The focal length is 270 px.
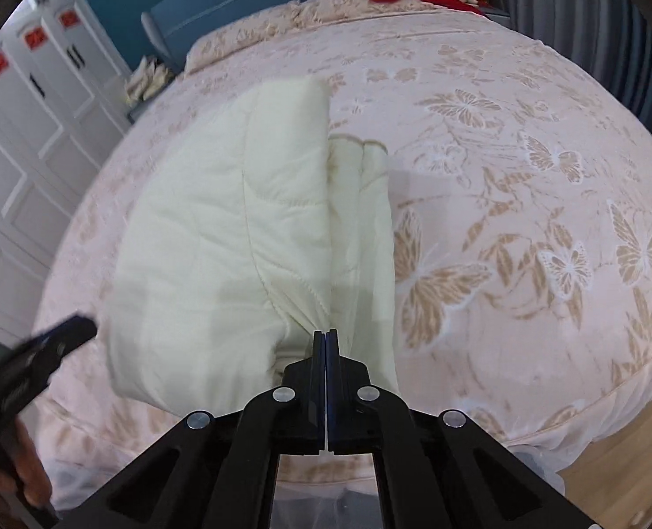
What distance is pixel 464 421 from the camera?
0.195 ft

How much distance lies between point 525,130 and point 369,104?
261 mm

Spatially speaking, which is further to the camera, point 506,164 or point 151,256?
point 506,164

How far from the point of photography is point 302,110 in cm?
16.7

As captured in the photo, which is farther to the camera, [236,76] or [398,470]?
[236,76]

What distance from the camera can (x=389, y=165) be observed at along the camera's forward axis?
1.022 feet

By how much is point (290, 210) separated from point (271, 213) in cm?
1.1

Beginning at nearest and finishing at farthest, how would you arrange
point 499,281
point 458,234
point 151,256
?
point 151,256, point 499,281, point 458,234

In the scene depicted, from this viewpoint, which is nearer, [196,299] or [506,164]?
[196,299]

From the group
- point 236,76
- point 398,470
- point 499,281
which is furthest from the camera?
point 236,76

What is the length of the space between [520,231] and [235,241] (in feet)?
0.839

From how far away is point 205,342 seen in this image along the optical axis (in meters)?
0.132

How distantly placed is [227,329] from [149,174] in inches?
23.25

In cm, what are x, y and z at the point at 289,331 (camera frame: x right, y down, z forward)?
(-1.8, 3.3, 13.4)

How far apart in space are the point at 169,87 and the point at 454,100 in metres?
1.555

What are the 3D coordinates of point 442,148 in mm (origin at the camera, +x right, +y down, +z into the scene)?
(148, -149, 305)

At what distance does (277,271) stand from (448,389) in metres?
0.152

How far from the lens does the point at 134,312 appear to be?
0.510 feet

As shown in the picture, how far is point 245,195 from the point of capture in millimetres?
159

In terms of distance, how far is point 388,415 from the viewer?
0.212 ft

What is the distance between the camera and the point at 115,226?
459 millimetres

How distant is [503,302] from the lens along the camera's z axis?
19.3cm

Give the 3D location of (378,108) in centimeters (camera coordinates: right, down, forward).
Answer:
(8.5, -25.5, 38.9)
